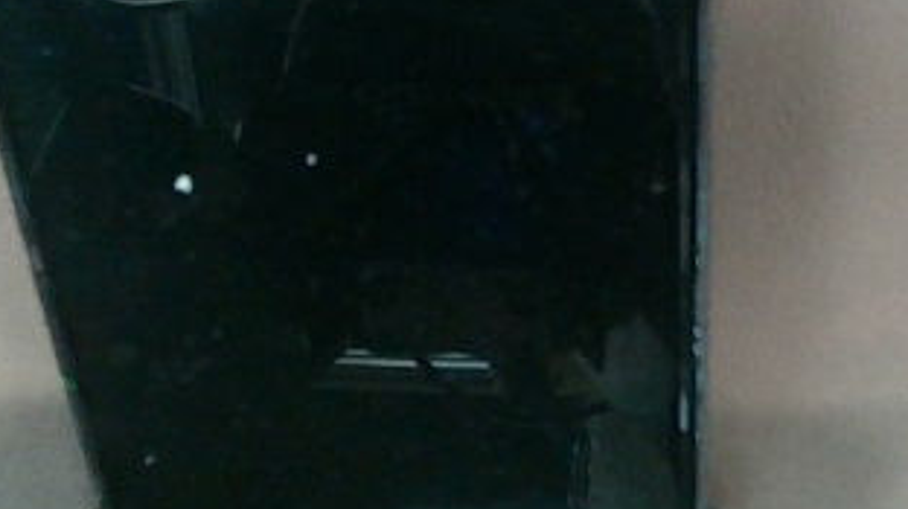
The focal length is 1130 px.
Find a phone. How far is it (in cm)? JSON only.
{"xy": [344, 103], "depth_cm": 11.1}
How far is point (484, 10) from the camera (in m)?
0.106
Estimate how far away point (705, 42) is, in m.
0.109
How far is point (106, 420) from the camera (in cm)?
12.8
